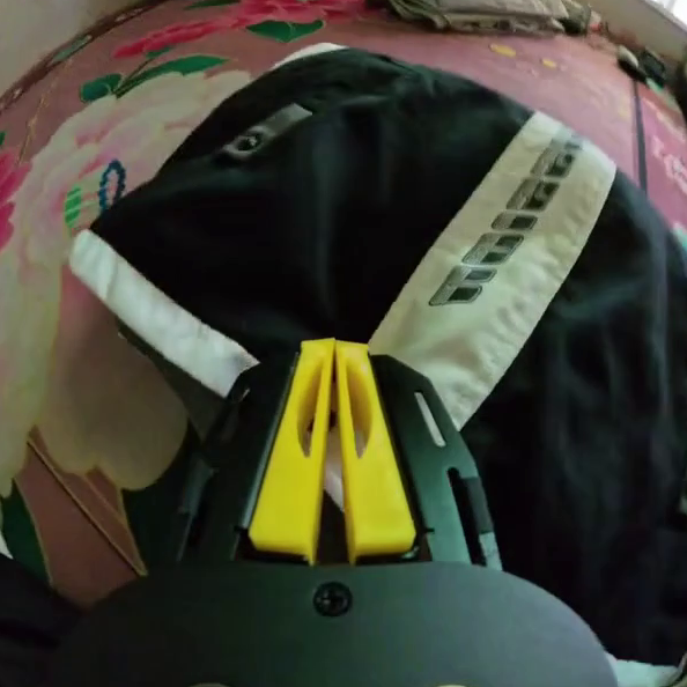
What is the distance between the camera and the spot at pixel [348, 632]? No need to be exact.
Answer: ~4 cm.
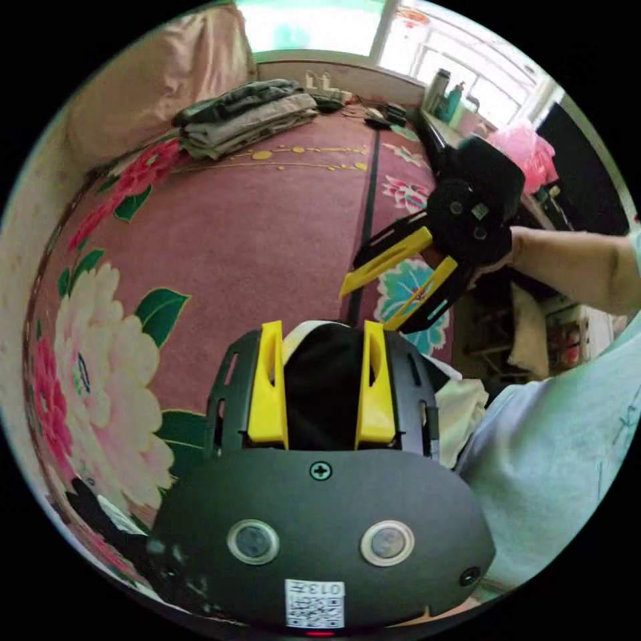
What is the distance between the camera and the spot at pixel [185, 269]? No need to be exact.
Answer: ~26 cm.
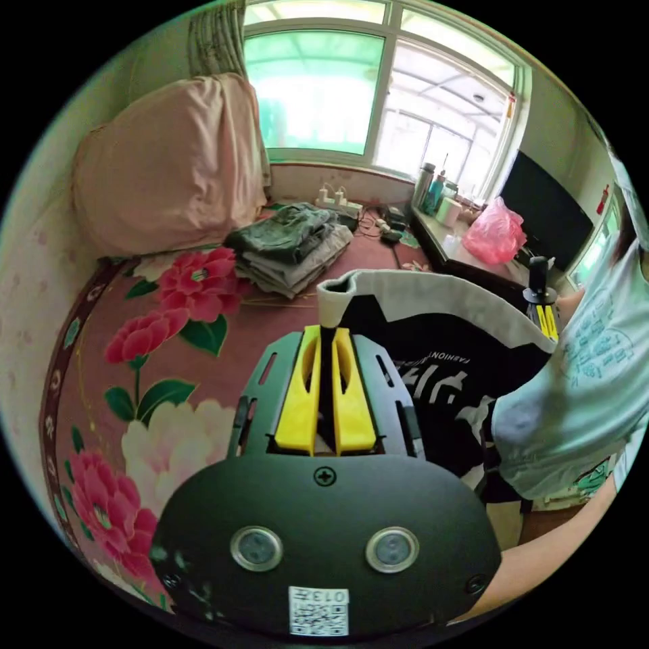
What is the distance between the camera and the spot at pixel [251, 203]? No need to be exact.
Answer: ~78 cm.
